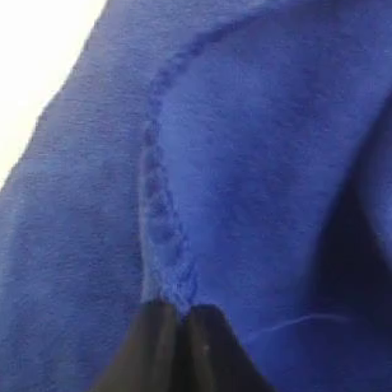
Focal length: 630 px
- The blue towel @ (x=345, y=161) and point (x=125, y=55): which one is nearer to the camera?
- The blue towel @ (x=345, y=161).
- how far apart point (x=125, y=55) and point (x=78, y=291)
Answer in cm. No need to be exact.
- 9 cm.
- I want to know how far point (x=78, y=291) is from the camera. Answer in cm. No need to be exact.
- 22 cm.
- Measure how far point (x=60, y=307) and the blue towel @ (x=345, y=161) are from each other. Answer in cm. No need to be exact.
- 11 cm.
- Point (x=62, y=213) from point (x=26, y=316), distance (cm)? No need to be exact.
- 4 cm.
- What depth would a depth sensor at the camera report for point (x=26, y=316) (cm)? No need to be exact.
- 23 cm.
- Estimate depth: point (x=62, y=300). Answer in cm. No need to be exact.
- 22 cm.
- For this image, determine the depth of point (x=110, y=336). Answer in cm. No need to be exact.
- 21 cm.
